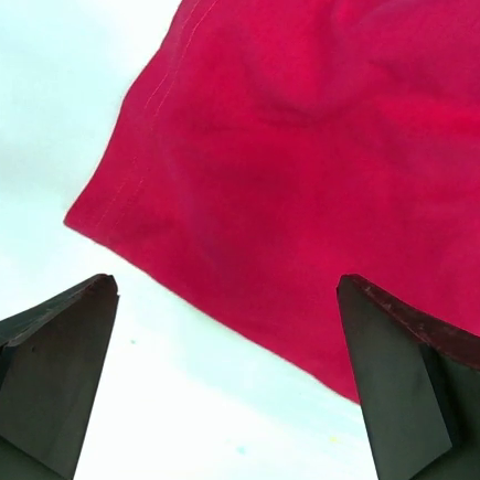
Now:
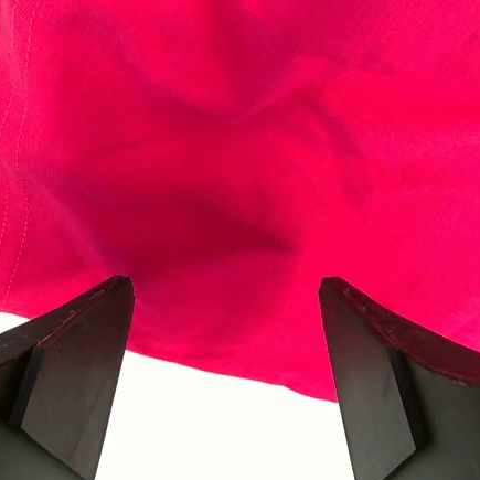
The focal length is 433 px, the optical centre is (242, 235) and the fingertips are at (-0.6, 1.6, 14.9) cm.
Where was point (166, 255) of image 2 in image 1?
[240, 226]
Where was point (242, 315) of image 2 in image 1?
[289, 294]
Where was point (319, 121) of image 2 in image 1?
[375, 127]
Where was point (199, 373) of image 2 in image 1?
[244, 343]
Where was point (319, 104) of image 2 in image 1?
[377, 111]
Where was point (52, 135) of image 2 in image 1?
[182, 110]
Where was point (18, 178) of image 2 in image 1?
[148, 141]
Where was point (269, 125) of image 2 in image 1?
[337, 125]
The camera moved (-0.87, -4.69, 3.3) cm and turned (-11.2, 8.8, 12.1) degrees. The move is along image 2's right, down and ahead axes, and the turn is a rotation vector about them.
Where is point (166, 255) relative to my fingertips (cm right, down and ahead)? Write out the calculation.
In image 1: (240, 226)
Lens distortion: small
With the camera's turn undone = (240, 226) rotated by (11.2, -8.8, -12.1) degrees = (161, 148)
Parallax in y = 148 − 255 = -107 px
Pixels from centre = 148 − 235 = -87 px
Depth = (focal length × move down − pixels from centre × move ahead) ÷ parallax = (433 × (-4.69) − (-87) × 3.3) ÷ (-107) = (-2030.77 − (-287.1)) ÷ (-107) = -1743.67 ÷ (-107) = 16.3 cm
Right of the camera = (x − centre x) × depth ÷ focal length = (166 − 242) × 16.3 ÷ 433 = -2.9 cm
Down from the camera = (y − centre y) × depth ÷ focal length = (255 − 235) × 16.3 ÷ 433 = 0.8 cm
From the fingertips = (right, down, depth) − fingertips = (-2.9, 0.8, 16.3) − (-0.6, 1.6, 14.9) = (-2.3, -0.8, 1.4) cm
Would the fingertips close on that exact spot? no
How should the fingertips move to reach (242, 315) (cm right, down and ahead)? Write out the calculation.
In image 1: (289, 294)
Lens distortion: small
With the camera's turn undone = (289, 294) rotated by (11.2, -8.8, -12.1) degrees = (225, 205)
Parallax in y = 205 − 315 = -110 px
Pixels from centre = 205 − 235 = -30 px
Depth = (focal length × move down − pixels from centre × move ahead) ÷ parallax = (433 × (-4.69) − (-30) × 3.3) ÷ (-110) = (-2030.77 − (-99)) ÷ (-110) = -1931.77 ÷ (-110) = 17.6 cm
Right of the camera = (x − centre x) × depth ÷ focal length = (242 − 242) × 17.6 ÷ 433 = 0.0 cm
Down from the camera = (y − centre y) × depth ÷ focal length = (315 − 235) × 17.6 ÷ 433 = 3.3 cm
From the fingertips = (right, down, depth) − fingertips = (0.0, 3.3, 17.6) − (-0.6, 1.6, 14.9) = (0.6, 1.7, 2.7) cm
Would the fingertips close on that exact spot? no
